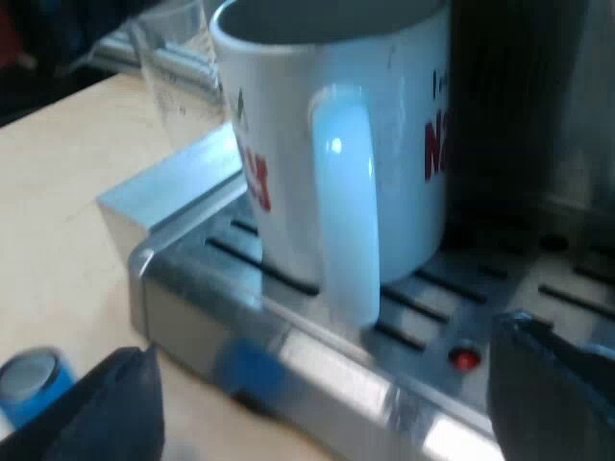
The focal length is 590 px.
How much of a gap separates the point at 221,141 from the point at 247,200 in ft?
0.249

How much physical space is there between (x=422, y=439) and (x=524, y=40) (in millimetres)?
149

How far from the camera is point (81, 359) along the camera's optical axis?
294mm

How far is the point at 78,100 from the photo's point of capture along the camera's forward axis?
0.558 meters

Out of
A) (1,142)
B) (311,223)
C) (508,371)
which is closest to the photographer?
(508,371)

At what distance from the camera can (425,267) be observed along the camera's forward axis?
232 millimetres

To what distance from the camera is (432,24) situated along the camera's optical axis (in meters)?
0.177

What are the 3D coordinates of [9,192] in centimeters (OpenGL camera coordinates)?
(-22.7, 3.6, -43.8)

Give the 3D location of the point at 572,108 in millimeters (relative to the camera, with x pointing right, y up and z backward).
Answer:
(97, 50, -224)

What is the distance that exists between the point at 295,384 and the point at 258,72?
0.110 metres

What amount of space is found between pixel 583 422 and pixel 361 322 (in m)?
0.105

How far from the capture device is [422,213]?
8.62 inches

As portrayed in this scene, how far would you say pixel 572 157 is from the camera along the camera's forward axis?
0.771 ft

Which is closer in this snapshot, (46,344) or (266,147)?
(266,147)

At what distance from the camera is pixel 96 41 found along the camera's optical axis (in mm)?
112

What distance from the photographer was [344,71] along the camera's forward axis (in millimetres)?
172

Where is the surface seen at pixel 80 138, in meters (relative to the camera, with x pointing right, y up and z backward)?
(-0.196, 0.085, -0.492)

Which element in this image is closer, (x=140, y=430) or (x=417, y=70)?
(x=140, y=430)

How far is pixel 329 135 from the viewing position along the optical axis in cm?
15.8

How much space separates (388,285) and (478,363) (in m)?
0.048

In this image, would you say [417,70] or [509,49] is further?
[509,49]

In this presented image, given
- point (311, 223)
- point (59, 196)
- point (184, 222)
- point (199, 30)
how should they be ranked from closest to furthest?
point (311, 223) < point (184, 222) < point (199, 30) < point (59, 196)

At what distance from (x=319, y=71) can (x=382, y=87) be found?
0.067 ft
